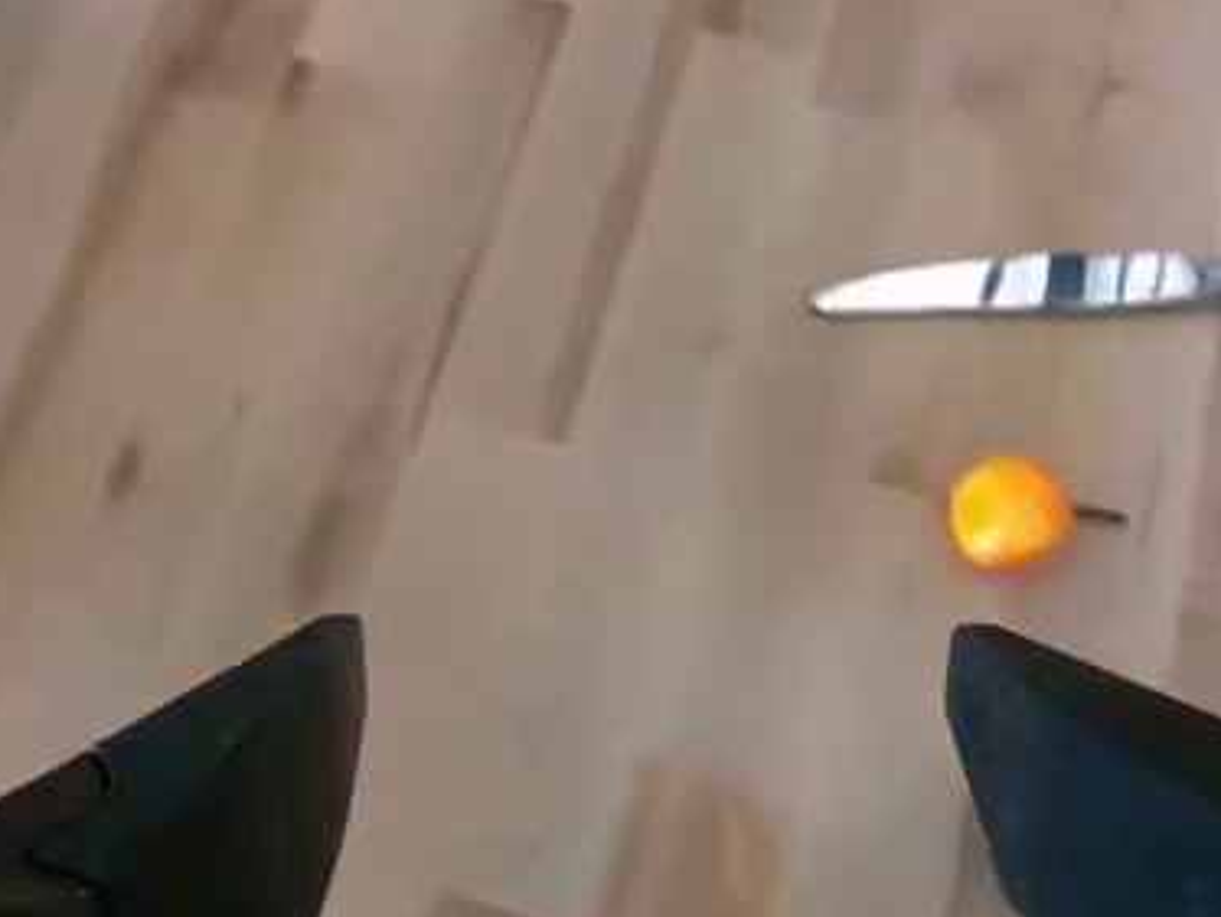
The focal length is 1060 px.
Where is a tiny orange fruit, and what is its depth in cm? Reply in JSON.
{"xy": [1007, 513], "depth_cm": 27.7}
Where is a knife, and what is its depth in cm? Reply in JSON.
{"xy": [1193, 282], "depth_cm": 31.4}
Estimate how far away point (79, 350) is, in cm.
33.3
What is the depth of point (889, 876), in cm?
27.3
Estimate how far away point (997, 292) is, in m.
0.318
